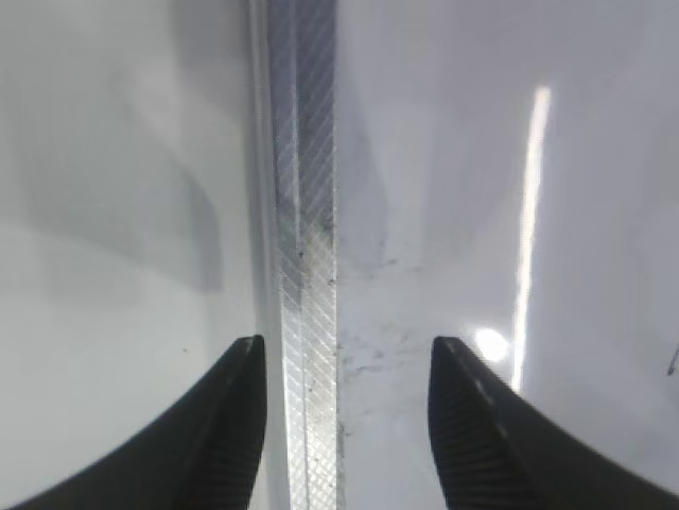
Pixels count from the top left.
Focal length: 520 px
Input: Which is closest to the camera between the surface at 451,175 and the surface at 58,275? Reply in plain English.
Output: The surface at 58,275.
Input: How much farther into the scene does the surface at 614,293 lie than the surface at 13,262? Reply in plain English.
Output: Estimated 7.0 cm.
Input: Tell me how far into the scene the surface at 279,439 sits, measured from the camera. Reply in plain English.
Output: Depth: 15.9 cm.
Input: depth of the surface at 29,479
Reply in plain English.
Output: About 13.7 cm from the camera.
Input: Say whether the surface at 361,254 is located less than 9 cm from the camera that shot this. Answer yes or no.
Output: No
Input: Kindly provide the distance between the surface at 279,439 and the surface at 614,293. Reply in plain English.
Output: About 12.7 cm apart.
